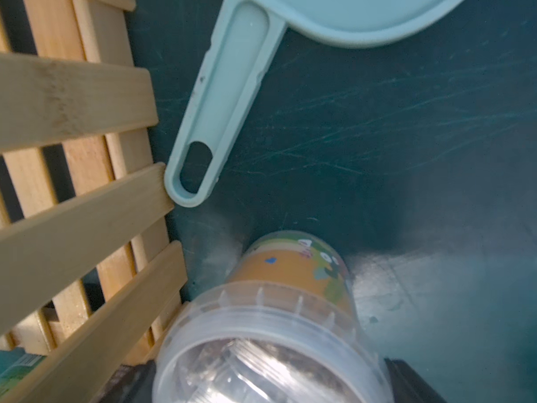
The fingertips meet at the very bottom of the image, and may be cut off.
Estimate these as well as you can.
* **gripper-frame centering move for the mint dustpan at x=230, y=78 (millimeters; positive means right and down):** -14, -80
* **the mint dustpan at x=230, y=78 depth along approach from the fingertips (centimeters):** 6.0
